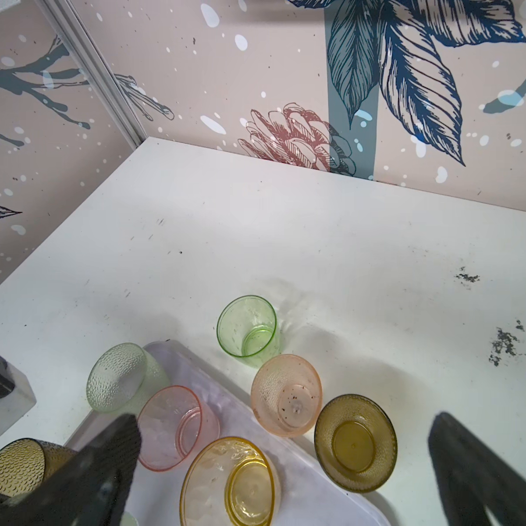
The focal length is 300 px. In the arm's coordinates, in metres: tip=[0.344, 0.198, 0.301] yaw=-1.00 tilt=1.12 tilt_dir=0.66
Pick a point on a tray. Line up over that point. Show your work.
Tray: pixel (314, 501)
Spot straight below the gripper: (327, 471)
Error right in the picture ≈ -0.021 m
Error up in the picture ≈ -0.020 m
Picture right, in the arm's axes = (cos(yaw), sin(yaw)) = (cos(-1.00), sin(-1.00)) = (0.540, -0.841)
Picture up, in the arm's axes = (-sin(yaw), cos(yaw)) = (0.841, 0.540)
Move = error right * picture right + error up * picture up = -0.021 * (0.540, -0.841) + (-0.020) * (0.841, 0.540) = (-0.028, 0.007) m
Goal = tip + move = (0.344, 0.198) + (-0.028, 0.007) = (0.316, 0.205) m
Distance to move = sqrt((-0.028)^2 + 0.007^2) = 0.029 m
Lined up already (within 0.02 m)? 0.029 >= 0.02, so no
